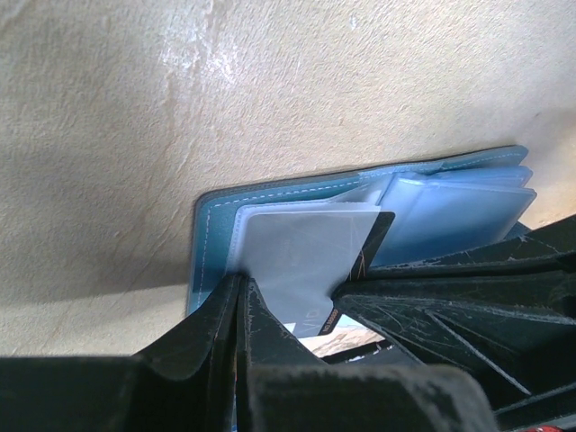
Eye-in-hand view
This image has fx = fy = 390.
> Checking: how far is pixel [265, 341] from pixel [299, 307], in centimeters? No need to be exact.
9 cm.
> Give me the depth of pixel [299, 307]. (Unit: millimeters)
173 mm.
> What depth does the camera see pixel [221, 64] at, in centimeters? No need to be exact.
9 cm.
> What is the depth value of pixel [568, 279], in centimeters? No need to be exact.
13 cm.
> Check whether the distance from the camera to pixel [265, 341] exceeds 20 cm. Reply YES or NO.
NO.
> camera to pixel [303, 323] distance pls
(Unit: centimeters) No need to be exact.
18 cm.
